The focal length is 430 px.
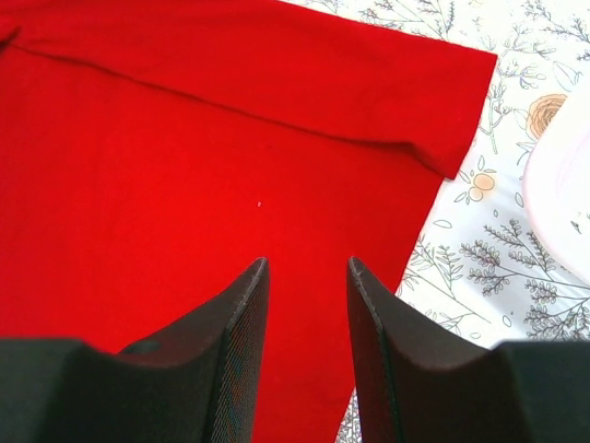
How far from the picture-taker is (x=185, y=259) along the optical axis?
0.955 ft

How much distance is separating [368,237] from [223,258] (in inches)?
3.80

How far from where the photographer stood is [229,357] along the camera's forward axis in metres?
0.08

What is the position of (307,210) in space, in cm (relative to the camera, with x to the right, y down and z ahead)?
(0.9, -0.7, 28.5)

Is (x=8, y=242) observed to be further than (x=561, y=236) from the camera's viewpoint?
Yes

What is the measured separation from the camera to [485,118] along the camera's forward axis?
28.3 centimetres

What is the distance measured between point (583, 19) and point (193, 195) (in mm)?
299

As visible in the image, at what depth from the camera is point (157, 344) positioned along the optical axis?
0.08 metres

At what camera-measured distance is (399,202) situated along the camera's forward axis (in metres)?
0.28

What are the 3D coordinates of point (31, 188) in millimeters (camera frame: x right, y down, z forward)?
(-196, -24, 323)

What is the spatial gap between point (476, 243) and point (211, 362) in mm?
235

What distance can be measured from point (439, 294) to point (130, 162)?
0.23m

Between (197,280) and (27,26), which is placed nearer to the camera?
(197,280)

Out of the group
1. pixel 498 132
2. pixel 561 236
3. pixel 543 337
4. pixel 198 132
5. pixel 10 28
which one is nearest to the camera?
pixel 561 236

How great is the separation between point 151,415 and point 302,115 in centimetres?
26.6

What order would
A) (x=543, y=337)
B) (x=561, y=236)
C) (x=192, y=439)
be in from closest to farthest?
1. (x=192, y=439)
2. (x=561, y=236)
3. (x=543, y=337)

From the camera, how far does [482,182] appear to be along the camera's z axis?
0.897 feet

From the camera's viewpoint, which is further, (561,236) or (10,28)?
(10,28)

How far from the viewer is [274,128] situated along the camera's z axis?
0.30 metres

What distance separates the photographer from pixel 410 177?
0.915 feet

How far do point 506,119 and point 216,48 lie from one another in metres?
0.21

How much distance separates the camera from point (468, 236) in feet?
0.88

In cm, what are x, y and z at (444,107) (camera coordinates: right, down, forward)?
(9.8, -7.5, 27.7)
